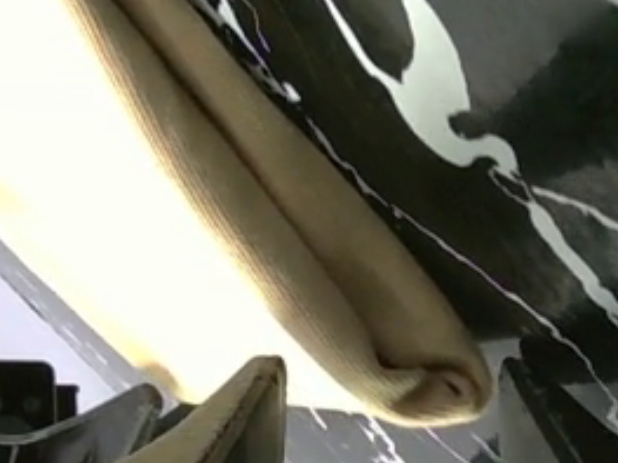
How far into the scene is point (179, 52), counting from the camera, in centimeters? Tell me briefly. Answer: 13.5 cm.
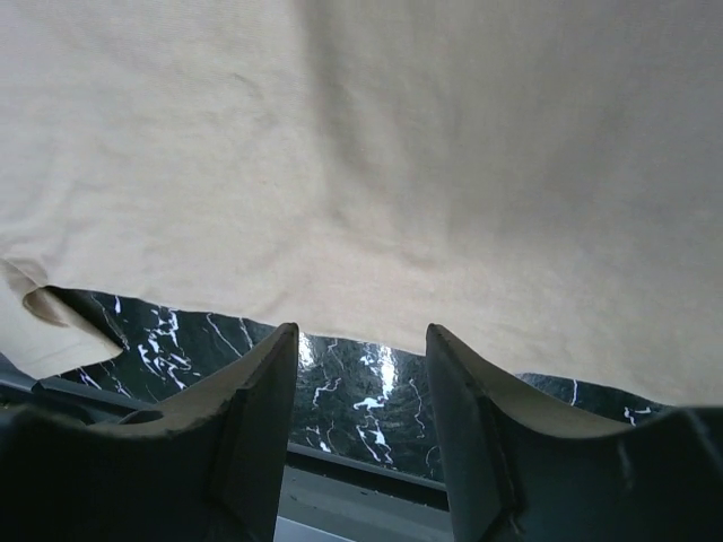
How far into the scene is point (355, 499), counting from the camera, in centimeters? Tell me briefly. Answer: 36.9 cm.
